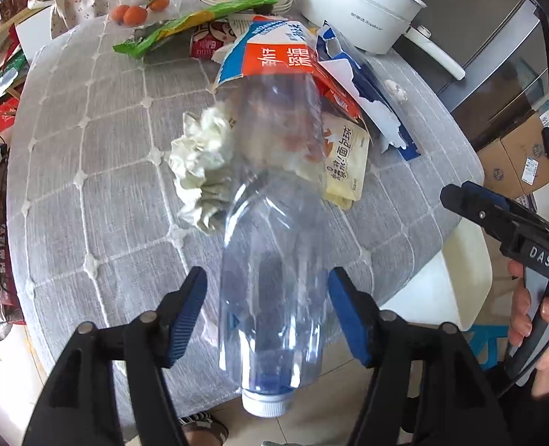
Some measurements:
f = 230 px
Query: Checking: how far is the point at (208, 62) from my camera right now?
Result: 0.205m.
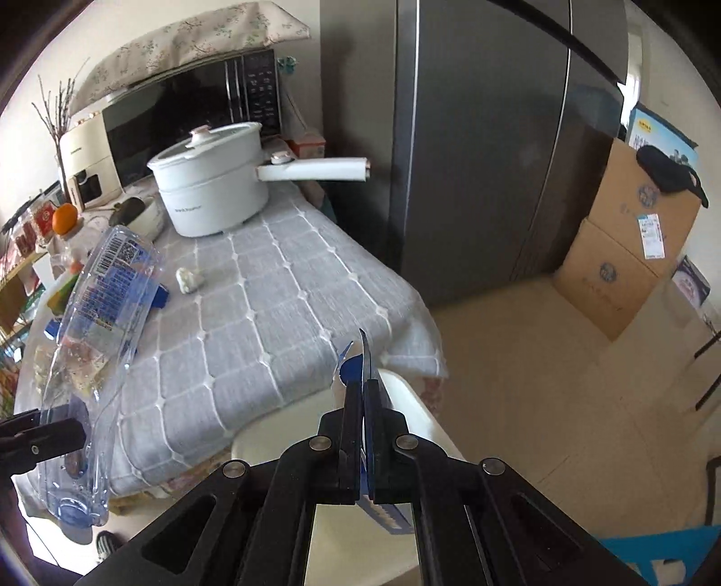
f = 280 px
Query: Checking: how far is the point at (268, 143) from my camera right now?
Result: 0.595m.
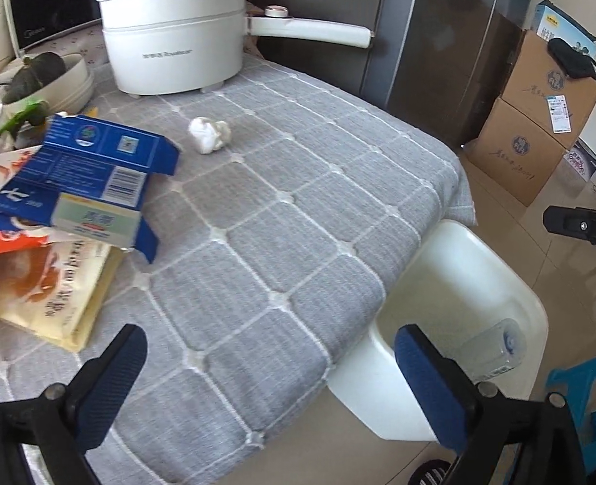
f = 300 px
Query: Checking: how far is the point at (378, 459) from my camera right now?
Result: 0.378m.
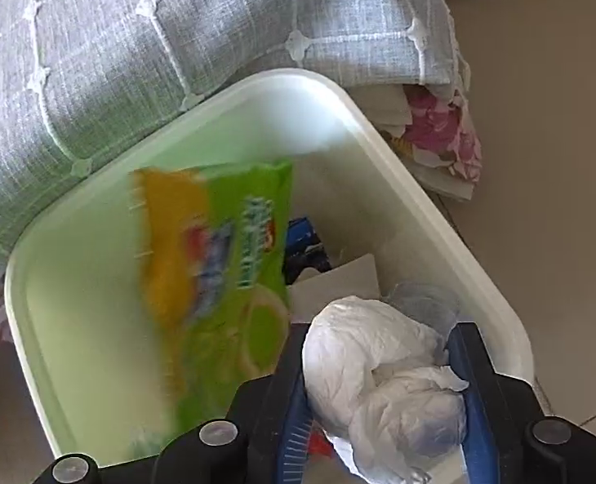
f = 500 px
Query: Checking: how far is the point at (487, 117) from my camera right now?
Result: 0.508m.
